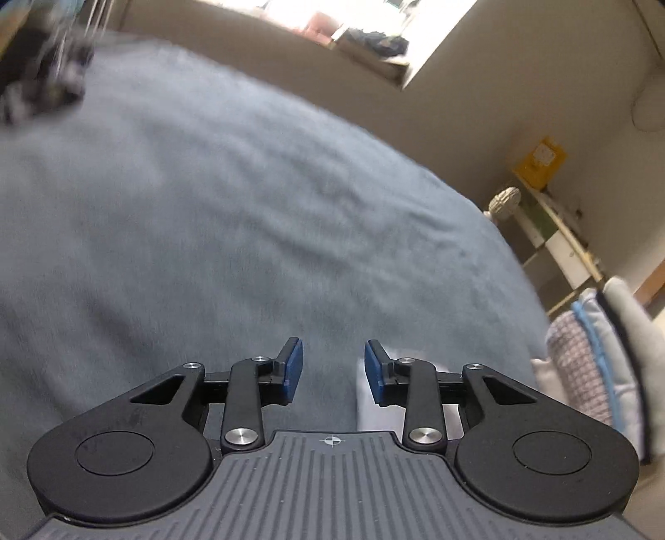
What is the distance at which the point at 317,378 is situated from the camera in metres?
0.219

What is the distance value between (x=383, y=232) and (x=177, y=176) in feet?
0.883

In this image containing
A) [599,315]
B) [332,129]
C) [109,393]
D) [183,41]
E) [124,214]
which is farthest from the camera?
[183,41]

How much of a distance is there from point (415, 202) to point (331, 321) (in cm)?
38.0

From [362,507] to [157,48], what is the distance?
814mm

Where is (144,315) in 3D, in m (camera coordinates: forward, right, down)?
(0.175, -0.125, 0.027)

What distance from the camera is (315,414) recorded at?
0.651 ft

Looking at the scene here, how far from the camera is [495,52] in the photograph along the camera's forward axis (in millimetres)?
1018

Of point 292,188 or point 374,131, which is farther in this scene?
point 374,131

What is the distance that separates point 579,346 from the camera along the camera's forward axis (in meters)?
0.365

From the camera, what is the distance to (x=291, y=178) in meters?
0.382

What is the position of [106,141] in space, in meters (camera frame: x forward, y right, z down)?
(0.243, -0.244, -0.141)

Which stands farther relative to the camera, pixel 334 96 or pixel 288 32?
pixel 334 96

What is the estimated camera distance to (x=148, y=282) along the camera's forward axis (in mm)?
191

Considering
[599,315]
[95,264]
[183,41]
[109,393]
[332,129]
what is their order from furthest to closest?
[183,41] → [332,129] → [599,315] → [95,264] → [109,393]

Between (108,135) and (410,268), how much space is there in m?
0.402

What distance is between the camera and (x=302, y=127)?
52.4 cm

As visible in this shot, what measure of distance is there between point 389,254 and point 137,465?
14.47 inches

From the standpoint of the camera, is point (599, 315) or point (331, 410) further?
point (599, 315)

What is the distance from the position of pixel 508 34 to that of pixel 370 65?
0.702 metres

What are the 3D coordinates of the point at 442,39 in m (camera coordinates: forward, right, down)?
(1.014, 0.472, -1.025)

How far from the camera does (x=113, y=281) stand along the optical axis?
0.570 ft

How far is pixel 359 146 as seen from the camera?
24.28 inches
